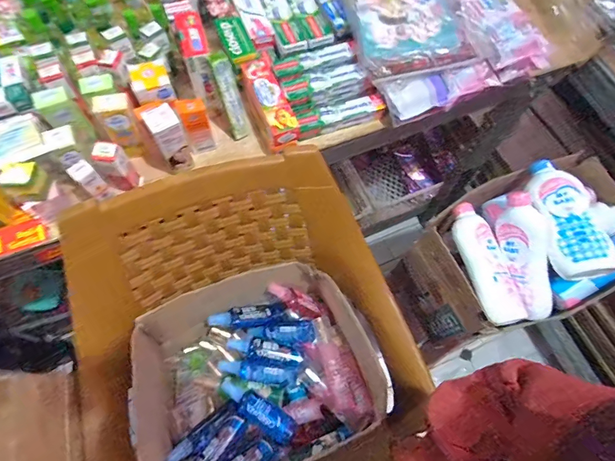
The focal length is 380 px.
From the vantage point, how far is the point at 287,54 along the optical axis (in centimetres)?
66.7

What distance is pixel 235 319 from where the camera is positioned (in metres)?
0.737

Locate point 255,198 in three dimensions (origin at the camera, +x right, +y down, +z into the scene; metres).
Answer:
(-0.091, -0.056, 0.667)

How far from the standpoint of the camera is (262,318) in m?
0.748

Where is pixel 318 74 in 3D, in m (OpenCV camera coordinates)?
(0.018, -0.268, 0.653)

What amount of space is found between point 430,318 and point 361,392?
0.788 feet

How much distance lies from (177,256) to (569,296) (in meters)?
0.700

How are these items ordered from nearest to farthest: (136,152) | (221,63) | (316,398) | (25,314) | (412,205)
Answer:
1. (221,63)
2. (136,152)
3. (316,398)
4. (25,314)
5. (412,205)

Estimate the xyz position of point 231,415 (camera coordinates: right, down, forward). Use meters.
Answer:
(-0.132, 0.322, 0.662)

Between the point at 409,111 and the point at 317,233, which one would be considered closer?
the point at 409,111

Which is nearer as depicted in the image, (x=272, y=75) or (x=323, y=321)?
(x=272, y=75)

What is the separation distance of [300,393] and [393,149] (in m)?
0.939

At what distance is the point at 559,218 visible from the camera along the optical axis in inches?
25.04

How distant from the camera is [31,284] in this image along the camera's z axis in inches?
41.66

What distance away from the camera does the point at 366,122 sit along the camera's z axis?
26.75 inches

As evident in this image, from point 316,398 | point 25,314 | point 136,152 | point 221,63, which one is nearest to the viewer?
point 221,63

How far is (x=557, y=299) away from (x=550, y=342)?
27.79 inches

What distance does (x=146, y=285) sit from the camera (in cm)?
69.1

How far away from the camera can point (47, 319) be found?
1.068 metres

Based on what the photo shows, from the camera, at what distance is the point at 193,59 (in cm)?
56.0

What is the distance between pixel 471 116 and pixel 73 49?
3.413 ft

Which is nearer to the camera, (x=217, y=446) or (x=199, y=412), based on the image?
(x=217, y=446)

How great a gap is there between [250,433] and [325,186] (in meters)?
0.438
